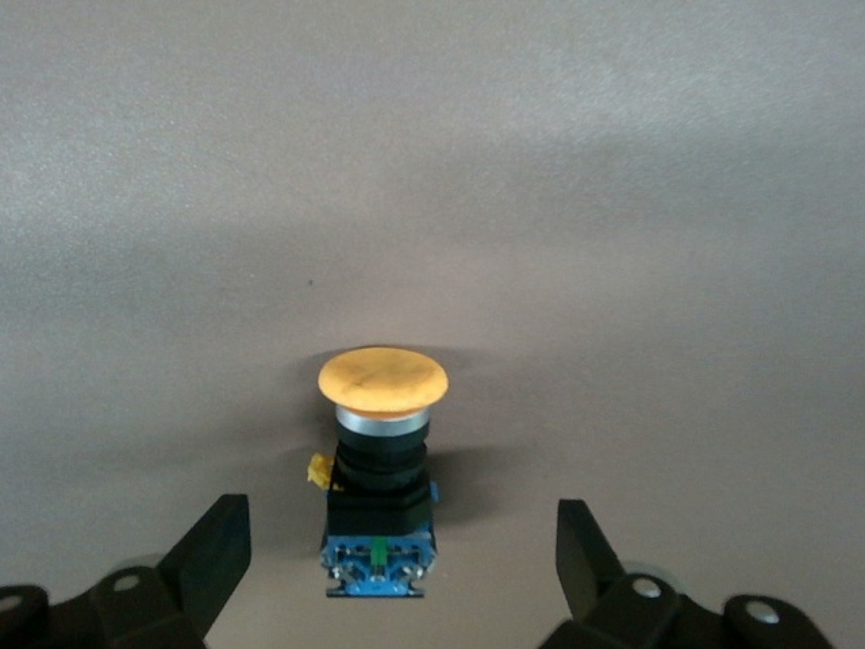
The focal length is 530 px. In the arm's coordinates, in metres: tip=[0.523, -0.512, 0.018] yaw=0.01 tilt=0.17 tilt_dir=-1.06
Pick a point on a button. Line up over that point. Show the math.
Button: at (381, 467)
Spot straight below the gripper: (403, 528)
Gap right in the image ≈ -0.006 m
Gap up in the image ≈ 0.023 m
Image right, in the arm's axes = (cos(yaw), sin(yaw)) = (cos(0.01), sin(0.01)) = (1.000, 0.010)
Image up, in the arm's axes = (-sin(yaw), cos(yaw)) = (-0.010, 1.000)
Move = gap right · image right + gap up · image up = -0.006 · (1.000, 0.010) + 0.023 · (-0.010, 1.000) = (-0.006, 0.023) m
Goal = tip + move = (0.523, -0.512) + (-0.006, 0.023) = (0.517, -0.489) m
Distance to move = √((-0.006)² + 0.023²) = 0.024 m
Lined up before the move (within 0.02 m)? 0.024 ≥ 0.02, so no
